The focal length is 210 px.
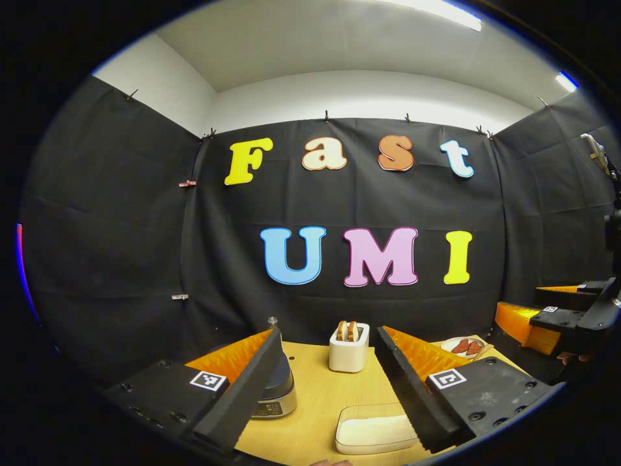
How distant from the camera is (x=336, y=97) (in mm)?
1121

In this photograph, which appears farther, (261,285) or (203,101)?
(203,101)

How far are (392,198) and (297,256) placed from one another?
56.6 centimetres

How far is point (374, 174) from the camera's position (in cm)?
96.2

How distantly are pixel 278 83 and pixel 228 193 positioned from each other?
1.152 meters

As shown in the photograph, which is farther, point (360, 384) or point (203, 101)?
point (203, 101)

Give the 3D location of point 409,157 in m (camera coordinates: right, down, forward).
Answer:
(0.508, -0.452, 0.925)

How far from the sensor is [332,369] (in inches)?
23.95

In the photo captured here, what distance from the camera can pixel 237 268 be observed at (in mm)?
1046

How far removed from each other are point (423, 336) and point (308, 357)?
589mm

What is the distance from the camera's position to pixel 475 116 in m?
0.858

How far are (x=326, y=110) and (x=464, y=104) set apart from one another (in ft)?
3.336

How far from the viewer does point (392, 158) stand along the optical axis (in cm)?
94.7

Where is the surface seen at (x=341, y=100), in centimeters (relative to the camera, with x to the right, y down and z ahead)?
(18.5, -100.3, 110.5)

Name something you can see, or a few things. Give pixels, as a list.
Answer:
- rice box (375,430)
- rice cooker (280,388)

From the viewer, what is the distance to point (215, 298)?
1.052m

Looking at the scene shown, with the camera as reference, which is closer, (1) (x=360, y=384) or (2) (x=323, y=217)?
(1) (x=360, y=384)

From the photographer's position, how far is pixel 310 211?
101.5 centimetres
